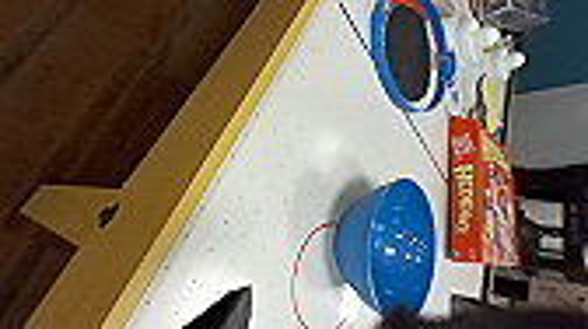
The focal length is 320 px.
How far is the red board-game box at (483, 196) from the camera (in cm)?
60.3
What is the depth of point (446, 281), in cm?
60.6
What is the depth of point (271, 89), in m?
0.316
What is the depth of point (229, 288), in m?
0.270
